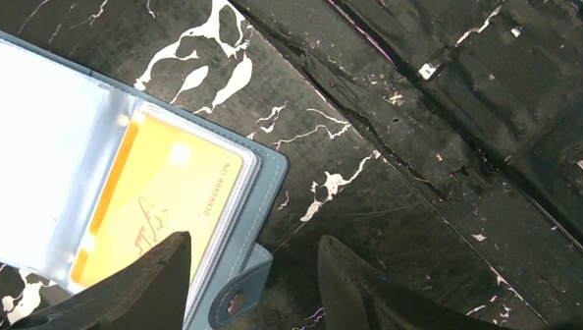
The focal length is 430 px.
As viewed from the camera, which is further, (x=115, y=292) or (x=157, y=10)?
(x=157, y=10)

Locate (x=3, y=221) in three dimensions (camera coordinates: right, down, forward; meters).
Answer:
(-0.132, 0.026, 0.183)

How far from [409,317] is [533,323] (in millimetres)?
138

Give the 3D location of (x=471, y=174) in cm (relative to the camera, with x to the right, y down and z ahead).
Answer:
(8.0, 0.4, 19.5)

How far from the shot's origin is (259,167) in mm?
186

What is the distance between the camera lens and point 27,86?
7.02 inches

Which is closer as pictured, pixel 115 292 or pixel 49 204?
pixel 115 292

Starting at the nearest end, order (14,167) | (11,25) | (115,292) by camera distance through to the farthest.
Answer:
(115,292) < (14,167) < (11,25)

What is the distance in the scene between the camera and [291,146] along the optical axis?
0.191m

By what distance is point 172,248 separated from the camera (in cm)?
12.1

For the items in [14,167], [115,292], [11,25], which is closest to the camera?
[115,292]

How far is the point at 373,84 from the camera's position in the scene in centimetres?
19.5

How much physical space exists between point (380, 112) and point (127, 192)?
120 millimetres

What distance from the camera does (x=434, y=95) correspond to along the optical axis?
191mm

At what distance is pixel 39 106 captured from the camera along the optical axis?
18.0cm

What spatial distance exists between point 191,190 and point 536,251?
0.513 ft

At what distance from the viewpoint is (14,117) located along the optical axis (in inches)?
7.04

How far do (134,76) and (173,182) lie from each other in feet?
0.182

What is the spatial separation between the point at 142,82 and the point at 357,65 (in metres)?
0.099

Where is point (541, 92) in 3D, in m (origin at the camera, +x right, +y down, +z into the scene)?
(0.103, -0.029, 0.184)

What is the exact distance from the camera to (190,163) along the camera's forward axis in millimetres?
183

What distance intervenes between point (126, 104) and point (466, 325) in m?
0.166
